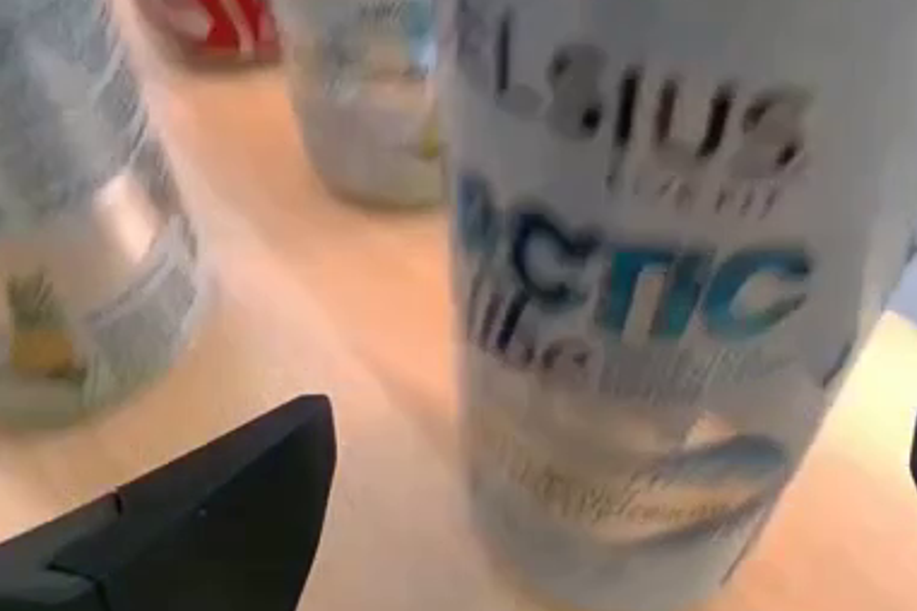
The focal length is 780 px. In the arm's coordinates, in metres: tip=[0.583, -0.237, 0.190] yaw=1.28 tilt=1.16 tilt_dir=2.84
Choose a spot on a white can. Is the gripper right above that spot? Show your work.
White can: at (675, 229)
Going straight down, the gripper lands at: (615, 572)
Error right in the picture ≈ -0.002 m
Error up in the picture ≈ -0.009 m, ignoring height (the point only appears above the landing spot because of the viewpoint)
Picture right, in the arm's axes = (cos(yaw), sin(yaw)) = (cos(1.28), sin(1.28)) = (0.287, 0.958)
Picture up, in the arm's axes = (-sin(yaw), cos(yaw)) = (-0.958, 0.287)
Move = error right · picture right + error up · picture up = -0.002 · (0.287, 0.958) + (-0.009) · (-0.958, 0.287) = (0.008, -0.004) m
Goal = tip + move = (0.583, -0.237) + (0.008, -0.004) = (0.591, -0.241) m
Distance to move = √(0.008² + (-0.004)²) = 0.009 m
Lined up (within 0.02 m)? 0.009 < 0.02, so yes
